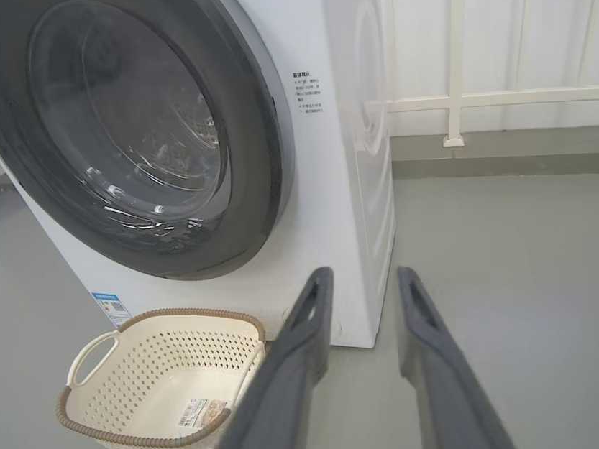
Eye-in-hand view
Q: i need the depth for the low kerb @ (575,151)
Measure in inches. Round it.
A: ~38 inches
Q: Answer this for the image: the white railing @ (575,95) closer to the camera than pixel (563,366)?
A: No
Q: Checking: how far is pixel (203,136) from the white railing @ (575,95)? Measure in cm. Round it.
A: ~110 centimetres
